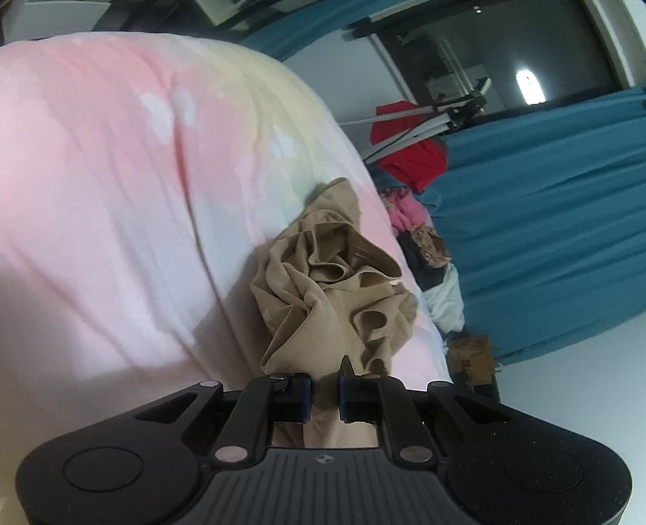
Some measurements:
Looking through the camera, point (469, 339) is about 1.8 m away.
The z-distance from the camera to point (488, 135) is 1.4 m.
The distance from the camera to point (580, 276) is 1.5 m.
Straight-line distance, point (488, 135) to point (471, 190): 0.3 m.
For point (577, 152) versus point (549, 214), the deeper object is point (549, 214).
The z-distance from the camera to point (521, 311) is 1.8 m.
